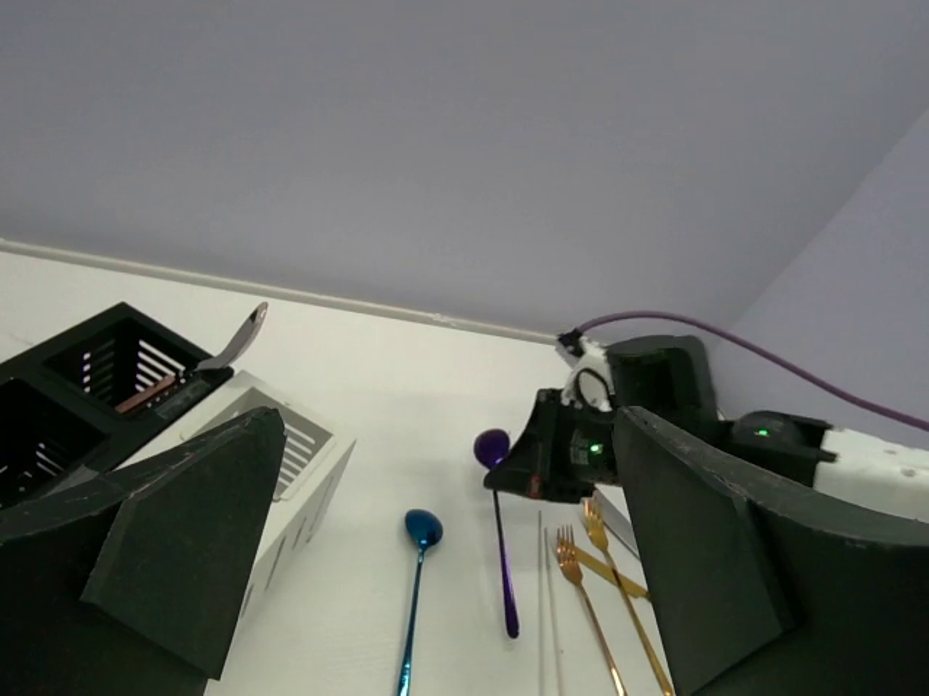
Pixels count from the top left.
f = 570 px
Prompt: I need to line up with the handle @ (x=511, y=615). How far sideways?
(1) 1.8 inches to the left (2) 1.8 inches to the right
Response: (2)

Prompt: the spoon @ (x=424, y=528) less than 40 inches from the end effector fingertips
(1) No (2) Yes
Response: (2)

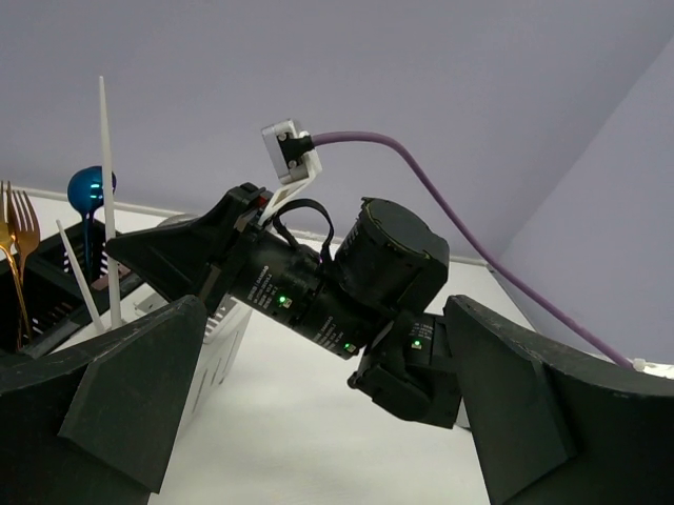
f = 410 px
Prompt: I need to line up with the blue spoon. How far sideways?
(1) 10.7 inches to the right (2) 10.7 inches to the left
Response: (2)

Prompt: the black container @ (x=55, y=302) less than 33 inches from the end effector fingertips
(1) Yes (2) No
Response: (1)

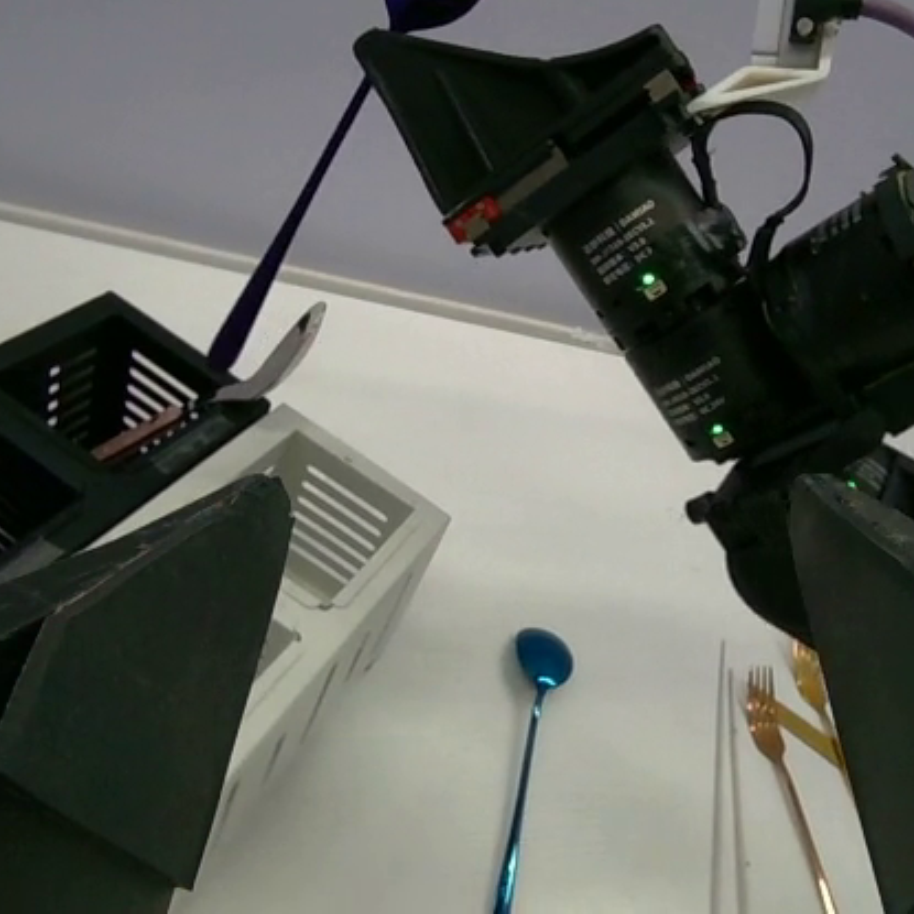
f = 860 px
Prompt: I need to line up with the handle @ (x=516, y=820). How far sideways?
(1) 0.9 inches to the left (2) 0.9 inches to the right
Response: (1)

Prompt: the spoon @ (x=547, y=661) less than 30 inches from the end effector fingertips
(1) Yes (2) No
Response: (1)

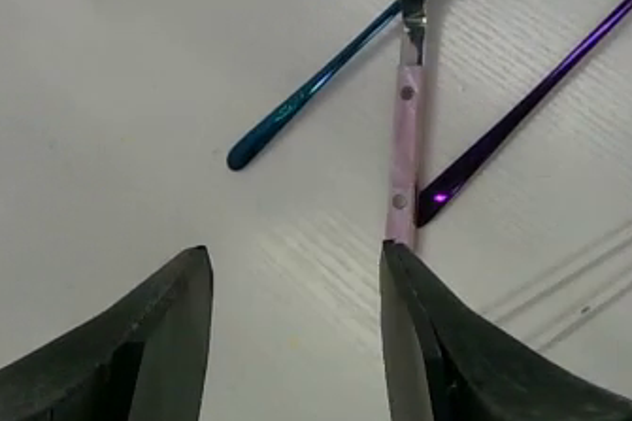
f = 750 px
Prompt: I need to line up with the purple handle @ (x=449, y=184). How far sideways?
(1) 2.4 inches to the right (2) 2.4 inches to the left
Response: (1)

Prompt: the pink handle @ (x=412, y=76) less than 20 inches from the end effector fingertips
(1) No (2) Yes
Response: (2)

